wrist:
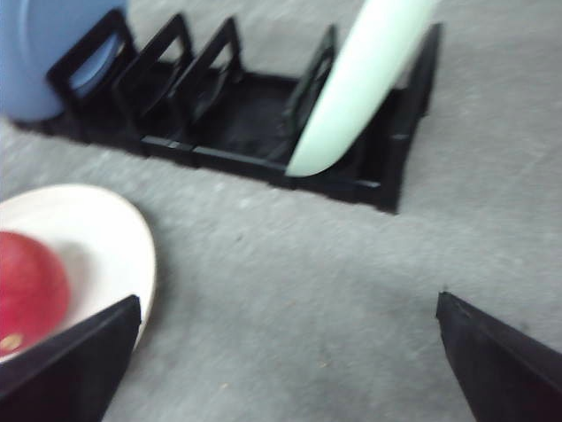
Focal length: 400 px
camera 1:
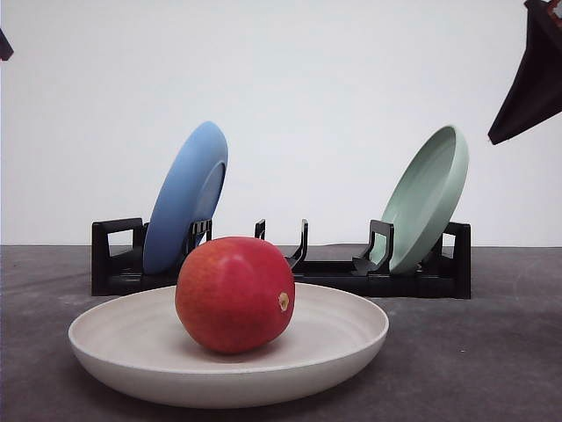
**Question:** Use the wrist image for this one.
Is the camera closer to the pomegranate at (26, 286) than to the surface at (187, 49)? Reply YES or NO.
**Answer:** YES

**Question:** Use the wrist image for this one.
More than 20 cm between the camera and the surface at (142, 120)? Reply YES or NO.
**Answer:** YES

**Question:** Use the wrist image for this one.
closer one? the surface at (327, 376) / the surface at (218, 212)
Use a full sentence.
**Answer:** Comparing the surface at (327, 376) with the surface at (218, 212), the nearer to the camera is the surface at (327, 376).

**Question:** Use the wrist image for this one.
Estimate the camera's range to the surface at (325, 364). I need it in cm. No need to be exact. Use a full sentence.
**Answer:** Measured from the camera, the surface at (325, 364) is 24 cm away.

